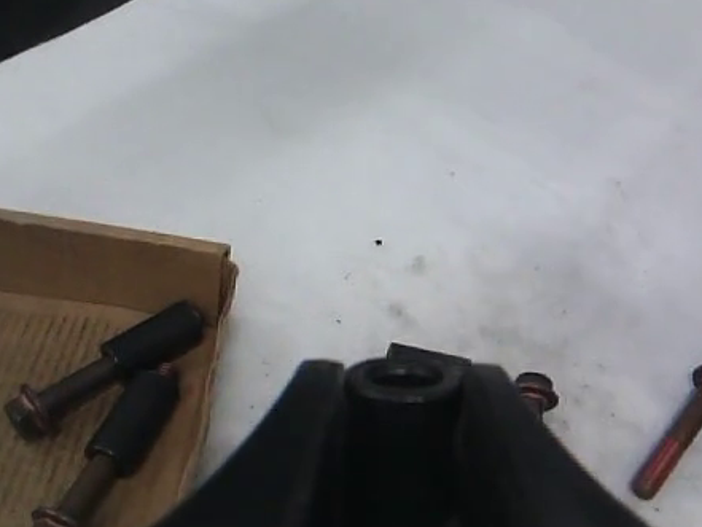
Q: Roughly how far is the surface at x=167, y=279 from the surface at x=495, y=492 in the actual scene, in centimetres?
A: About 23.1cm.
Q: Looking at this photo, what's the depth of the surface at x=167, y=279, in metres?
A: It's 0.303m away.
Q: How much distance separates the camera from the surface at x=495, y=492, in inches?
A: That's 3.5in.
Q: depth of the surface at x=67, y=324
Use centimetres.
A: I'd say 31.0cm.
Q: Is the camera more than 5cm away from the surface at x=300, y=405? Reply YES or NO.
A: YES
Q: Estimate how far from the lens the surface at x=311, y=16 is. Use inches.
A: About 18.4in.
